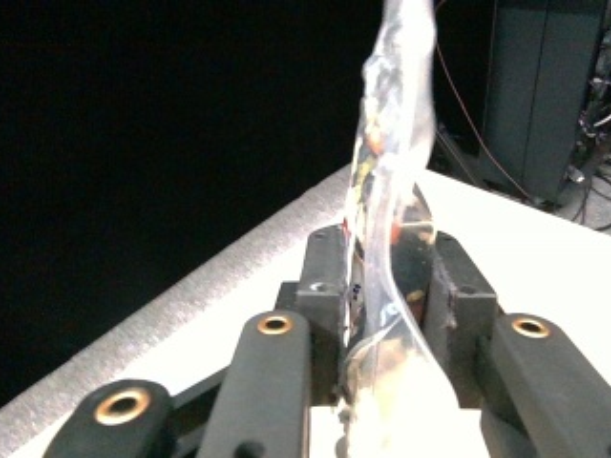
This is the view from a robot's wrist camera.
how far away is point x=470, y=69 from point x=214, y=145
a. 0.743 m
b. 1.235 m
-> a. 0.743 m
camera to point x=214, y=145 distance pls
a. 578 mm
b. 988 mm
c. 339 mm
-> b. 988 mm
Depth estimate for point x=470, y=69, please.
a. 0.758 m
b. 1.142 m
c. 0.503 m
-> b. 1.142 m
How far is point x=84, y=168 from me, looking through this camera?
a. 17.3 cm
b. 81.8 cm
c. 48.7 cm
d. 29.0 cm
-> b. 81.8 cm
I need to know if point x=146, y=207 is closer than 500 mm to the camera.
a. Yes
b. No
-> b. No
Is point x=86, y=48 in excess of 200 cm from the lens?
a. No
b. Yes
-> a. No
